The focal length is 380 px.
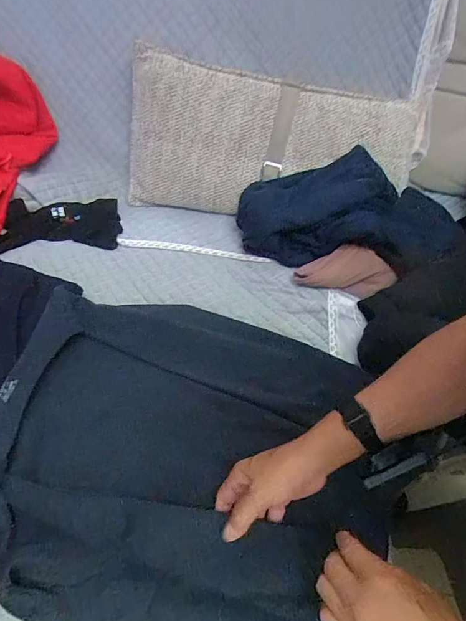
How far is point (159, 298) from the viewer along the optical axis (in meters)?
0.710

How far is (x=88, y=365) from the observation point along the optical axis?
1.932 ft

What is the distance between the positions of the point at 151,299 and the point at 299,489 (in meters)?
0.433

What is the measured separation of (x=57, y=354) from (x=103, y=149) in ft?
1.857

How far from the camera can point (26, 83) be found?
844mm

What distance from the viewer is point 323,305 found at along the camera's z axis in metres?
0.697

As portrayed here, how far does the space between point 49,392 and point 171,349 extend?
191mm

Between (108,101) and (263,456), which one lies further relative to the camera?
(108,101)

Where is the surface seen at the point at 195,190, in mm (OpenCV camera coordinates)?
(-83, -268, 856)

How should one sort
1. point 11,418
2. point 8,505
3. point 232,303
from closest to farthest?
point 8,505
point 11,418
point 232,303

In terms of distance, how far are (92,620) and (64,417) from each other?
0.792ft

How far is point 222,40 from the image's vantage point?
0.854 m

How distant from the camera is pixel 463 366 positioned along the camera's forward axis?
1.276 feet

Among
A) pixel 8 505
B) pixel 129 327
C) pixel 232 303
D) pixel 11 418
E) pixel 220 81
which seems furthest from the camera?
pixel 220 81

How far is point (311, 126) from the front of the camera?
0.809m

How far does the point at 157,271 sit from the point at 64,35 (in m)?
0.567

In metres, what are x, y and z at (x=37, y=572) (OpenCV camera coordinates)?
(-0.216, 0.289, 0.413)

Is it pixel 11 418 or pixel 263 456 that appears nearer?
pixel 263 456

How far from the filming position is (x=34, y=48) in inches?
37.54

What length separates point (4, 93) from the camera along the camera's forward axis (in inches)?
32.88

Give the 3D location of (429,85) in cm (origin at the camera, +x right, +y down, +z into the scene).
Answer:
(43.7, -49.9, 85.9)

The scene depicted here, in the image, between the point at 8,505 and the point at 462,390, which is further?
the point at 8,505

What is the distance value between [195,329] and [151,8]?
29.00 inches
